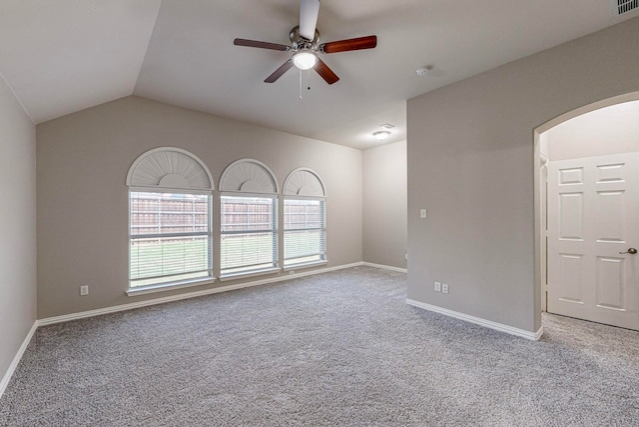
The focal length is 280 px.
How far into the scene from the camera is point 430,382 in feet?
7.33

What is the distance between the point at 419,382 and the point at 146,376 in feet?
7.27

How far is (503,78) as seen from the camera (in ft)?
10.5

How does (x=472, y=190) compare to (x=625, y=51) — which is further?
(x=472, y=190)

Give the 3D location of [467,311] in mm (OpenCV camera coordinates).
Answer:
(1834, 1211, 3498)

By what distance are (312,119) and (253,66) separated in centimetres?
183

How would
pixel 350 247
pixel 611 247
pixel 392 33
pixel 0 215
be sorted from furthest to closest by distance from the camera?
1. pixel 350 247
2. pixel 611 247
3. pixel 392 33
4. pixel 0 215

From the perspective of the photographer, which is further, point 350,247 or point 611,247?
point 350,247

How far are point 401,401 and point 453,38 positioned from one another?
3231 mm

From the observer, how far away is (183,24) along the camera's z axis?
8.36 ft

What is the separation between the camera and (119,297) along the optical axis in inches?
153

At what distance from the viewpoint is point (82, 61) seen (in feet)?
8.51

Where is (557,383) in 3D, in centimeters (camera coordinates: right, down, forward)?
(186, 133, 221)

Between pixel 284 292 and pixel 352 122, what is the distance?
10.6ft

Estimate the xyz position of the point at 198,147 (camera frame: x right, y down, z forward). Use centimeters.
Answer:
(-195, -106, 455)

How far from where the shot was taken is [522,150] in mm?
3057

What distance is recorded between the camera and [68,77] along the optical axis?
2742mm

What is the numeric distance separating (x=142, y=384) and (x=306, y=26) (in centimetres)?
312

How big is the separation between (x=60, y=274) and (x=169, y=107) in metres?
2.65

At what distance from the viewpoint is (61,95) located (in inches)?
118

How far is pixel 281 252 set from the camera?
18.4 feet

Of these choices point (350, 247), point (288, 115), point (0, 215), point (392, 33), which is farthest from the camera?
point (350, 247)

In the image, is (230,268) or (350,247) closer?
(230,268)
